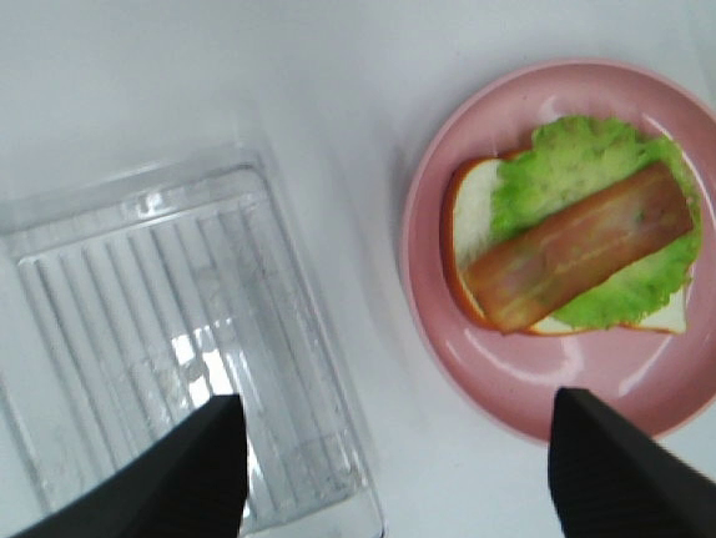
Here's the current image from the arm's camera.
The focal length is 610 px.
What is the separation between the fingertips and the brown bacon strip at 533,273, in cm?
20.4 cm
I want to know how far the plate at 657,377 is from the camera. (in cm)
35.4 cm
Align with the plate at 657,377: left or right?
right
